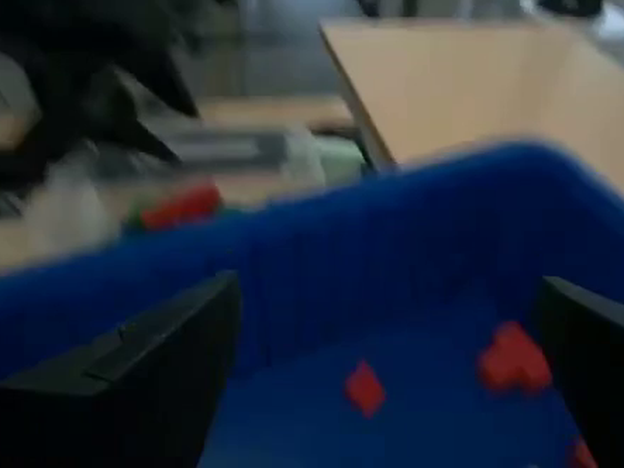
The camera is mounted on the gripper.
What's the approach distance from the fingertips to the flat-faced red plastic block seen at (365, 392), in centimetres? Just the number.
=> 25.5
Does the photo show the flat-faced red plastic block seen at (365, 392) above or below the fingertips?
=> below
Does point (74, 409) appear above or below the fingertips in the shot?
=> below
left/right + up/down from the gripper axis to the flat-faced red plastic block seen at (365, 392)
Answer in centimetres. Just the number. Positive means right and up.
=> 0.9, -25.8
